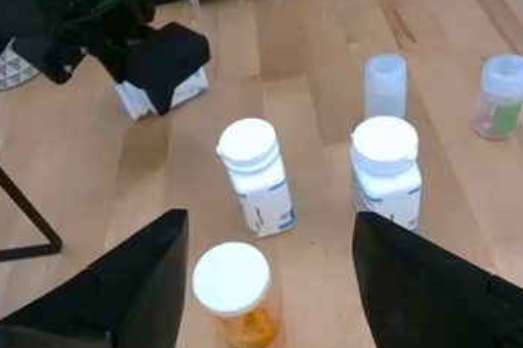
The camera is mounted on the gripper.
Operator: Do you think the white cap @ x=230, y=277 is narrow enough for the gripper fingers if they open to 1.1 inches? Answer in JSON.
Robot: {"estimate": false}
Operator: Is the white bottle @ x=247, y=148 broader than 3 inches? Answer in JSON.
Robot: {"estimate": false}
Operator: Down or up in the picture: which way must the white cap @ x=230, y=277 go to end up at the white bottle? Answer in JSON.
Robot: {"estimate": "up"}
